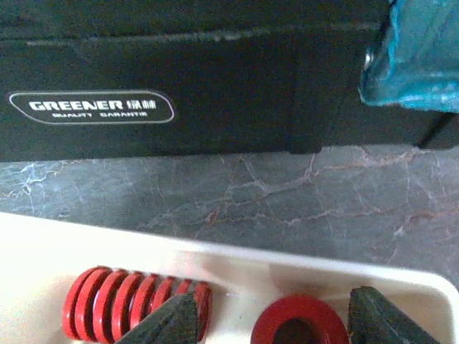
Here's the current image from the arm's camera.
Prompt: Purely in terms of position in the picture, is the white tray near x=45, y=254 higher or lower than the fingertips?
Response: higher

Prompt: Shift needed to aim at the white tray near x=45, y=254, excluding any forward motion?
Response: left 7.3cm; up 0.8cm

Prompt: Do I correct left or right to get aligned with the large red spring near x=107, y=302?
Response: left

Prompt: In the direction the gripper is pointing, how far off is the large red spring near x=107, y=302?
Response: approximately 1.8cm

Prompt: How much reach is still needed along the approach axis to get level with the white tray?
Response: approximately 1.4cm

